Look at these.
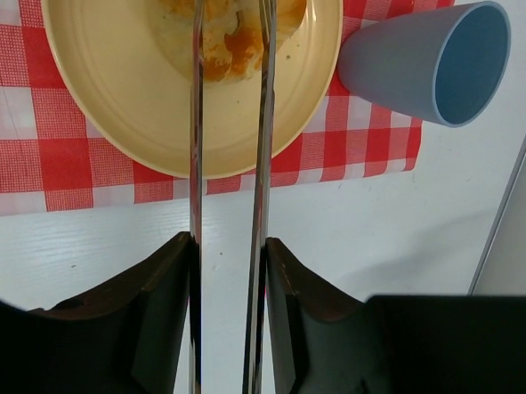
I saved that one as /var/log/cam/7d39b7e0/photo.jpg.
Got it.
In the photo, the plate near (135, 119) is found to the left of the gripper.
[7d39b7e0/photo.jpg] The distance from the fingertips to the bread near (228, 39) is 5.6 inches.
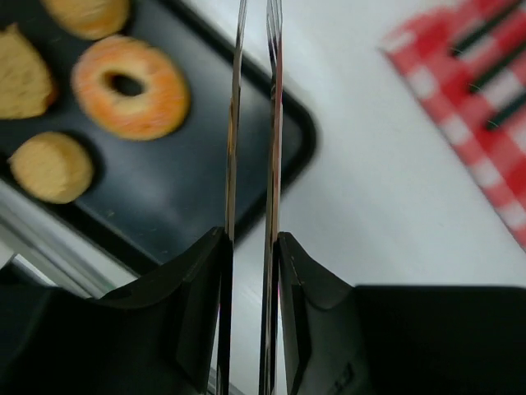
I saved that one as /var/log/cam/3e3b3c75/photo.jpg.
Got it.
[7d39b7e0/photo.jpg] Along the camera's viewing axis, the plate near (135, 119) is 9.0 inches out.
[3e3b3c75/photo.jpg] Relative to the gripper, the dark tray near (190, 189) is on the left.
